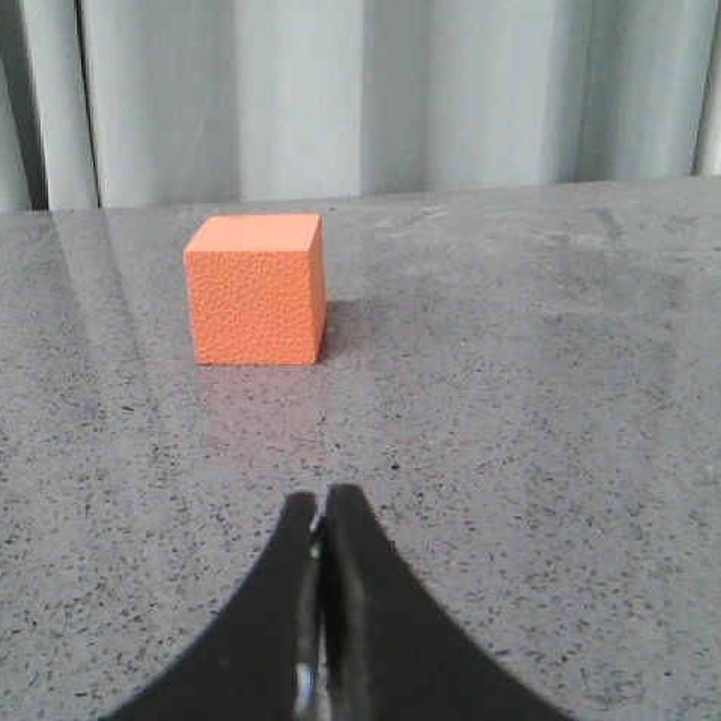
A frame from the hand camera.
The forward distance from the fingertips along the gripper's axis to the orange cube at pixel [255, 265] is 23.6 centimetres.
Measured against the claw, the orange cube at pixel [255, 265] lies left.
